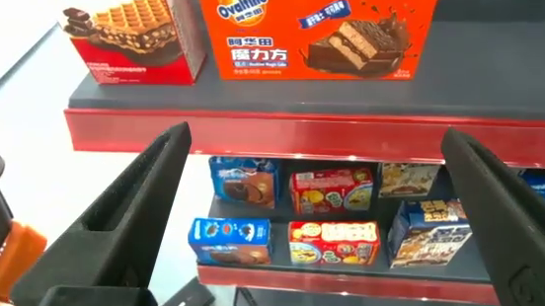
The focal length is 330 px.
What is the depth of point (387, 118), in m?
0.26
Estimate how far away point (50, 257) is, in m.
0.07
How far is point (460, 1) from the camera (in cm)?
36.9
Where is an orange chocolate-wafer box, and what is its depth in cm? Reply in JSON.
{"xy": [126, 12], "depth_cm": 24.4}
